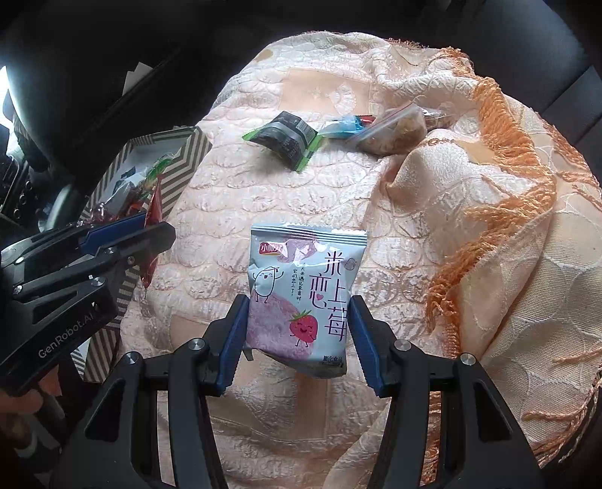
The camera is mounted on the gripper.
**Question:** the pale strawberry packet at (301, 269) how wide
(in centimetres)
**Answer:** The pale strawberry packet at (301, 269): about 5.0cm.

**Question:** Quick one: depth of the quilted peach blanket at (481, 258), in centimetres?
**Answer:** It's about 8.9cm away.

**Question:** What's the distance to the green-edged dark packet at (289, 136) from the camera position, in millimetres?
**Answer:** Its depth is about 201mm.

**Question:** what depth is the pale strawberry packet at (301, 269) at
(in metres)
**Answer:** 0.116m or so.

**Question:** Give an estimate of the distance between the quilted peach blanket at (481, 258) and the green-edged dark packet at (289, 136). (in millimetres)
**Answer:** Roughly 186mm.

